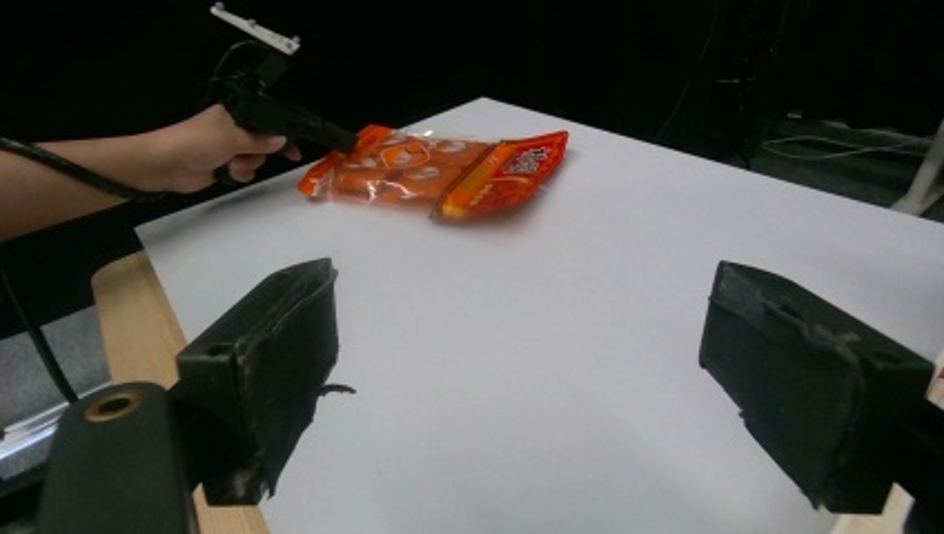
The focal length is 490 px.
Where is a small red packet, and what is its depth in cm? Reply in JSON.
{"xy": [459, 179], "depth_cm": 49.6}
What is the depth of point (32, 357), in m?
1.358
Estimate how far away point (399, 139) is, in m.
0.585
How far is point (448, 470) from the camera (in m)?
0.257
